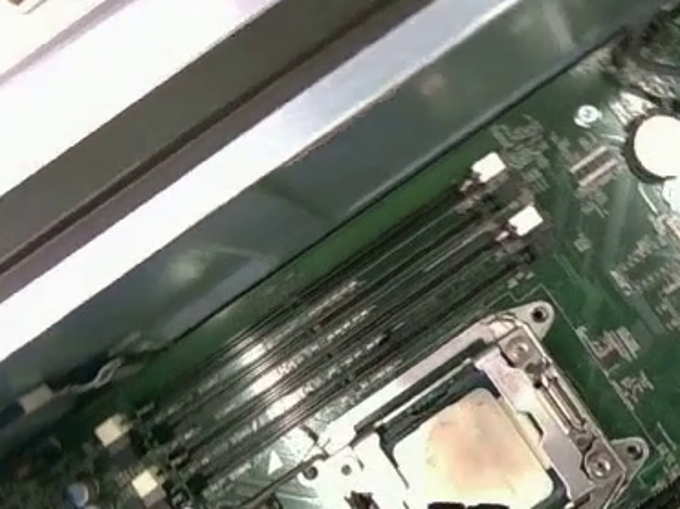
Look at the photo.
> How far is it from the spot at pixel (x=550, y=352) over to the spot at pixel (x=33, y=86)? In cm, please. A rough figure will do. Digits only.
22
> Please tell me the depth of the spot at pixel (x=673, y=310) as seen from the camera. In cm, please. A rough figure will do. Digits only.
23
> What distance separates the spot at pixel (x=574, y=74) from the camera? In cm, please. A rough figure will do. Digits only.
24
